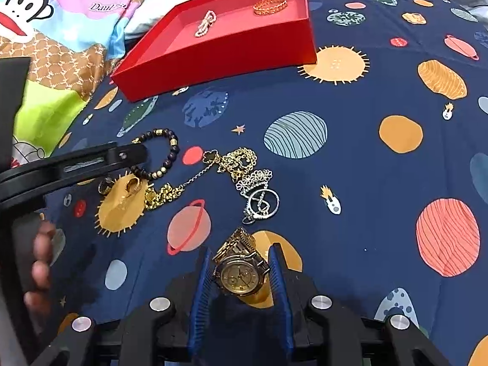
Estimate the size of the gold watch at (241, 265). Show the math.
Actual size ≈ 2.7 cm
Endpoints: (221, 288), (256, 250)
Apparent size = √((256 - 221)² + (288 - 250)²) = 52 px
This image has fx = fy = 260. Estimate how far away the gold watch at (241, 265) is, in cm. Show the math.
Depth = focal length × actual size / apparent size = 260 × 2.7 / 52 = 13.5 cm
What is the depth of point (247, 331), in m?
0.132
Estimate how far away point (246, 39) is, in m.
0.216
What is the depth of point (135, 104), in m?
0.311
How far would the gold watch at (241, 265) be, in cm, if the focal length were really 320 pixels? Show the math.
Depth = focal length × actual size / apparent size = 320 × 2.7 / 52 = 16.6 cm
